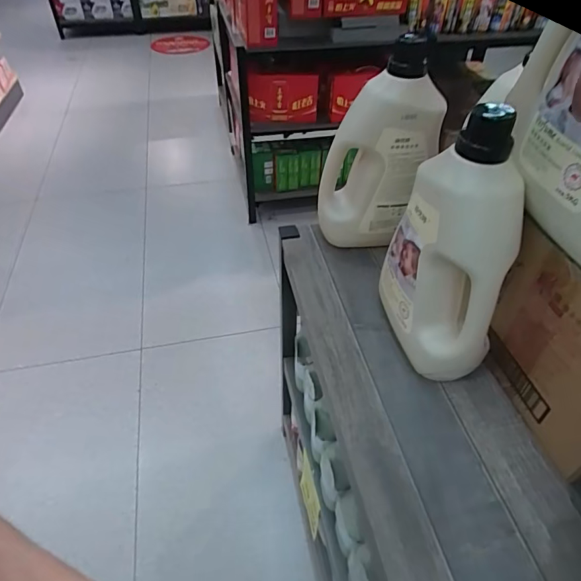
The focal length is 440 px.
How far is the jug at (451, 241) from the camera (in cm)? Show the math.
Opposite edges: (505, 103), (421, 376)
Actual span ≈ 36.6 cm
Span in pixels = √((505 − 421)² + (376 − 103)²) = 286 px
Depth = focal length × actual span / span in pixels = 440 × 36.6 / 286 = 56.3 cm
